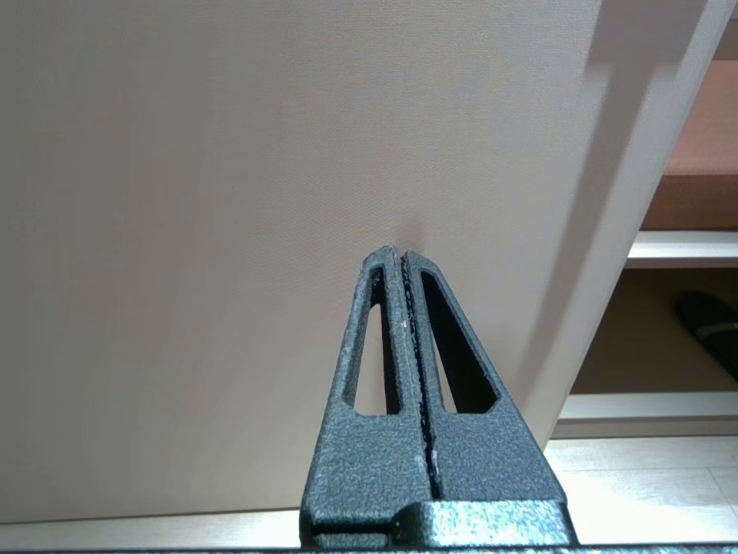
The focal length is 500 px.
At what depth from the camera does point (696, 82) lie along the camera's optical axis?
1.353ft

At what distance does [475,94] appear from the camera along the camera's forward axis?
40.6 cm

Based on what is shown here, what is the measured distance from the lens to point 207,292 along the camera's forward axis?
0.52 meters

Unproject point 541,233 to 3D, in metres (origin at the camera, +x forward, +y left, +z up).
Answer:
(0.501, -0.170, 0.043)

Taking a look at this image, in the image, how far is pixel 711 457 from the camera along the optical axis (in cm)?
91.1

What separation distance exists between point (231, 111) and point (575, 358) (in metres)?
0.49

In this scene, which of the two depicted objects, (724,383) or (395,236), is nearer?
(395,236)

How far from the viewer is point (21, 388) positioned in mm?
601

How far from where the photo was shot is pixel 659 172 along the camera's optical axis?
0.47 m

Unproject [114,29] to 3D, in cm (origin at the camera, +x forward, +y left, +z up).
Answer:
(35.8, 18.6, 18.0)

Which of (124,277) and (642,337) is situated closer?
(124,277)

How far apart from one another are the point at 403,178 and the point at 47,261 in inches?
14.06

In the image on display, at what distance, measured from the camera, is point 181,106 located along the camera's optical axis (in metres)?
0.40

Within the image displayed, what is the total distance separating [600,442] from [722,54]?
2.540ft

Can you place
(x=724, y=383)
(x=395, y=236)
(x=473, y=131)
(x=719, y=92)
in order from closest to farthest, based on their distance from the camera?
1. (x=473, y=131)
2. (x=395, y=236)
3. (x=719, y=92)
4. (x=724, y=383)

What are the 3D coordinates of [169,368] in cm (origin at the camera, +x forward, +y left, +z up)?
(59.2, 24.1, -11.1)

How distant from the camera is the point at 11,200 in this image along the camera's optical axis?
0.44 meters

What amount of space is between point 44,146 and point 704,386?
1.09m

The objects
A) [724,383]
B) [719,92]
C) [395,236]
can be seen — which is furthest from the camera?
[724,383]

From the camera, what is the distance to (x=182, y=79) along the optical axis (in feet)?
1.26

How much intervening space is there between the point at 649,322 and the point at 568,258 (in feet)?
2.18

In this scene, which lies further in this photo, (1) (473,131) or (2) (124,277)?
(2) (124,277)

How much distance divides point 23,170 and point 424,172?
1.145ft
